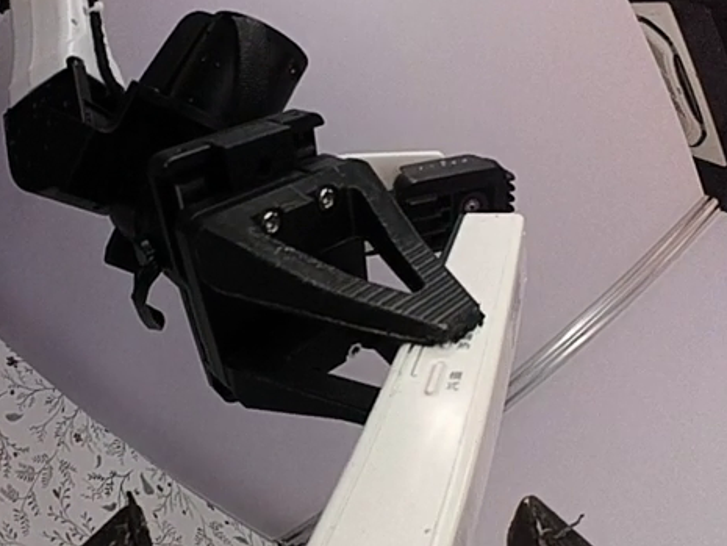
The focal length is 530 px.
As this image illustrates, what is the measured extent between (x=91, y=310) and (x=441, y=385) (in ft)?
2.065

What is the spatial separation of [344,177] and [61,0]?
0.762 ft

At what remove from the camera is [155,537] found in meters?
0.560

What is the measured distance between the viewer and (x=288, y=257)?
141 mm

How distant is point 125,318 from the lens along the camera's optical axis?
25.23 inches

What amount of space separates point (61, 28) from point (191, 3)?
0.314 meters

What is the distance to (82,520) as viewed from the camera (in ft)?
1.570

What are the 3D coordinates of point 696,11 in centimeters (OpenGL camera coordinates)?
(161.5, 121.6, -200.1)

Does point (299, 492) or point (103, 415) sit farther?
point (299, 492)

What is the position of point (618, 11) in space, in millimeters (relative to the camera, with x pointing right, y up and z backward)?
(374, 370, -648)

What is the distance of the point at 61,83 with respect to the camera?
23.6 centimetres

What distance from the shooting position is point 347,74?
0.595m

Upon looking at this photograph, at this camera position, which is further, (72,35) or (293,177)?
(72,35)

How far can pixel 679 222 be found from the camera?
0.820 meters

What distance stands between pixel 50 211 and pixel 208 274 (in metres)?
0.534

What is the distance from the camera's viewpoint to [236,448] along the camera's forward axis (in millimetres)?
766

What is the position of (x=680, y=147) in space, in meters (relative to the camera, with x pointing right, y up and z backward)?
(0.529, 0.201, -0.764)

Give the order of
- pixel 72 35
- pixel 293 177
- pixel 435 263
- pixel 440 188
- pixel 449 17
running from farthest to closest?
pixel 449 17 → pixel 72 35 → pixel 440 188 → pixel 293 177 → pixel 435 263

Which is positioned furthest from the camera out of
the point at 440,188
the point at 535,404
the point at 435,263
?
the point at 535,404

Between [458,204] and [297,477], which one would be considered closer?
[458,204]

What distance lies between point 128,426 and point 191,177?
0.664 metres

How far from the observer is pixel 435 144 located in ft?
2.152

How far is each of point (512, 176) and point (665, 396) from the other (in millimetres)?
615
